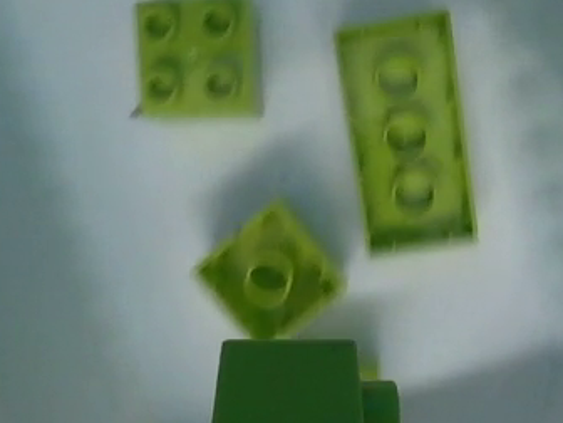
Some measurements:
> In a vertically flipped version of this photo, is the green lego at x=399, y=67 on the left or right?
right
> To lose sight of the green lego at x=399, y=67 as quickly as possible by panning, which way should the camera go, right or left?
left
